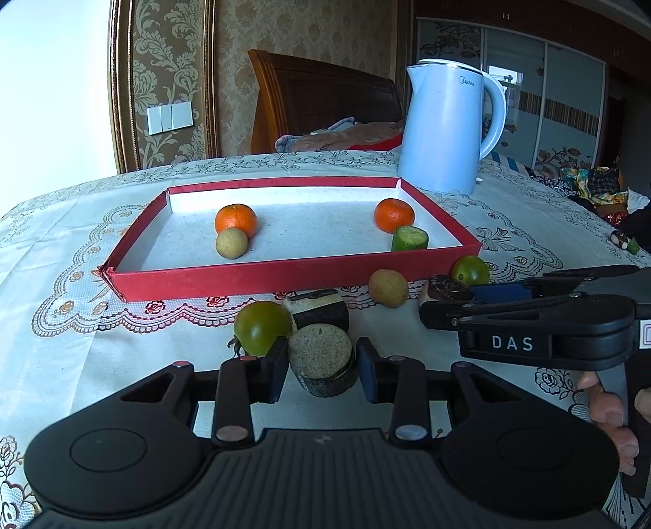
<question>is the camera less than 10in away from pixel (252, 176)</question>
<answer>nope</answer>
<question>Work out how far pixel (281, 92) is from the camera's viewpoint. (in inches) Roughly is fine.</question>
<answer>45</answer>
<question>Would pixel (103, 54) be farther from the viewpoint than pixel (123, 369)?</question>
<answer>yep</answer>
